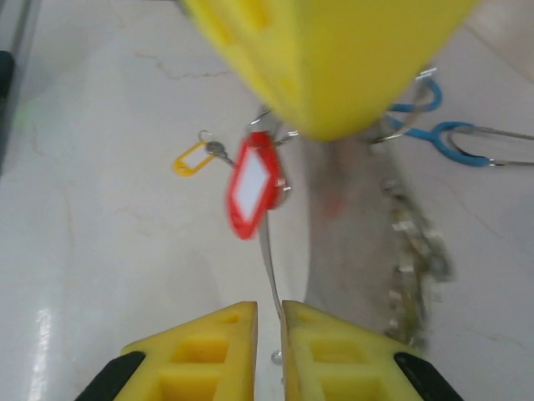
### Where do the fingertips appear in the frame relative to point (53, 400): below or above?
Above.

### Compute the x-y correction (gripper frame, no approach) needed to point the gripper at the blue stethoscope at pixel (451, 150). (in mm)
205 millimetres to the right and 42 millimetres down.

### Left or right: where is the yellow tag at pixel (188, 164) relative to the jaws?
Left.

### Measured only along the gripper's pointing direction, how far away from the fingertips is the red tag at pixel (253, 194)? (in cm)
3.1 centimetres.

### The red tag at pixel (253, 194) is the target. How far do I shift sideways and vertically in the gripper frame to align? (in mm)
6 millimetres to the left and 25 millimetres up.

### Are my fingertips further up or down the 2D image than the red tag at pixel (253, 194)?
Down.

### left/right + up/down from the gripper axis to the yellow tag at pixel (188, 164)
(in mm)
75 millimetres to the left and 35 millimetres down.

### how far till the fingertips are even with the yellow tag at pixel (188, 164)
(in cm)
21.6 centimetres.

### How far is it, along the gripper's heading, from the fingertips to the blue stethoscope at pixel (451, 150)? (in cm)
28.5 centimetres.

